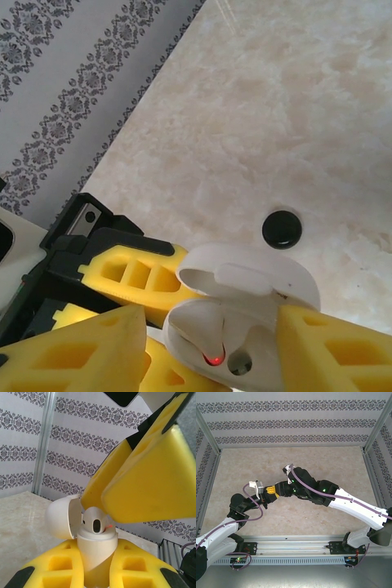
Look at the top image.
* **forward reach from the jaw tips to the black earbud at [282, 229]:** 10.6 in.
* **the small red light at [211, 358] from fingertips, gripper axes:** Left by 0.0 in / down by 0.5 in / back by 0.1 in.
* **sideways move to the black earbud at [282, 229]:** Right by 3.6 in.
